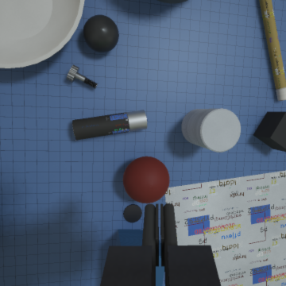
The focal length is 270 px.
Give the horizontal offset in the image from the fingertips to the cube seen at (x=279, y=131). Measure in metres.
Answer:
That's 0.118 metres right.
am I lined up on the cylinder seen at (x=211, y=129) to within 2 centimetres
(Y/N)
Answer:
N
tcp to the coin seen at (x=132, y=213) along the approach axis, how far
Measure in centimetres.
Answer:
12.0 centimetres ahead.
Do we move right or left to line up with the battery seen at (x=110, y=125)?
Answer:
Looks like left.
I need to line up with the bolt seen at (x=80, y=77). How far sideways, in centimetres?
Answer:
For the bolt seen at (x=80, y=77): 6.8 centimetres left.
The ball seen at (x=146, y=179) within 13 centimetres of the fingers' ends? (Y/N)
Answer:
Y
